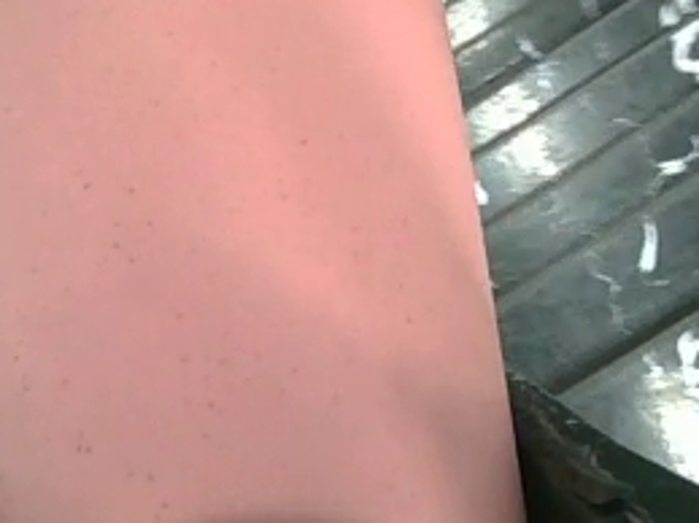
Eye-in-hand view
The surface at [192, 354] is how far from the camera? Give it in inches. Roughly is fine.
It's about 4 in away.
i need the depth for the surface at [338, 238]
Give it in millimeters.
About 109 mm.
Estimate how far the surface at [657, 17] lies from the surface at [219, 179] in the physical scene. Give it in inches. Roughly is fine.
Close to 11 in.
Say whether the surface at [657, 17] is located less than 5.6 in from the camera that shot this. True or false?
false
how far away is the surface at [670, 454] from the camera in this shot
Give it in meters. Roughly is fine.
Its depth is about 0.42 m.
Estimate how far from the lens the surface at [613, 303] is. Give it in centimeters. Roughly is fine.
Somewhere near 39 cm.
